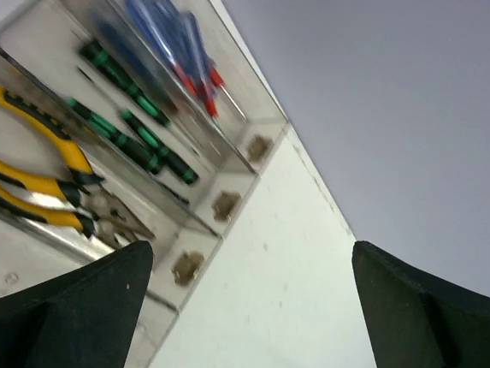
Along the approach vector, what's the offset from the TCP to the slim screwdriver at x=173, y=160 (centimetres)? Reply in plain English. Moving straight along its axis, the tool tip reaches the level of the slim screwdriver at x=173, y=160 after 16.6 centimetres.
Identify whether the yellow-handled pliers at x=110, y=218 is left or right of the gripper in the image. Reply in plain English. In the photo, the yellow-handled pliers at x=110, y=218 is found to the left of the gripper.
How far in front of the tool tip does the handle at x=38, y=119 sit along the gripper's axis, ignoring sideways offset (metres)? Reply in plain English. Along the gripper's pointing direction, the handle at x=38, y=119 lies ahead of the fingertips by 0.116 metres.
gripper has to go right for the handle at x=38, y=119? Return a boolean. False
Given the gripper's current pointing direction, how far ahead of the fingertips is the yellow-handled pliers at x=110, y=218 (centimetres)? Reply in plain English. Only counting the approach direction, the yellow-handled pliers at x=110, y=218 is forward of the fingertip plane by 9.9 centimetres.
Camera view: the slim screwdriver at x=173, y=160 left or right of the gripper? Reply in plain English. In the photo, the slim screwdriver at x=173, y=160 is found to the left of the gripper.
